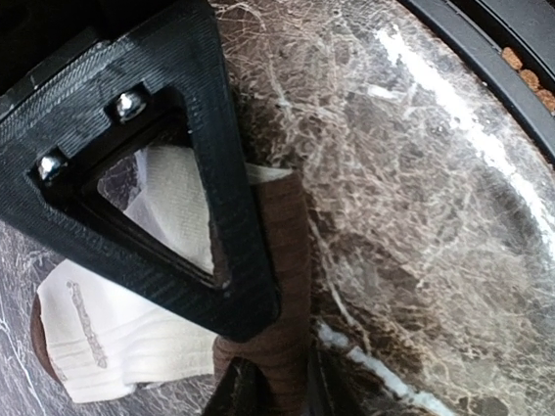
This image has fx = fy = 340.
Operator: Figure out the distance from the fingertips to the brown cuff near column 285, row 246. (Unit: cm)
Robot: Looks like 3.9 cm.
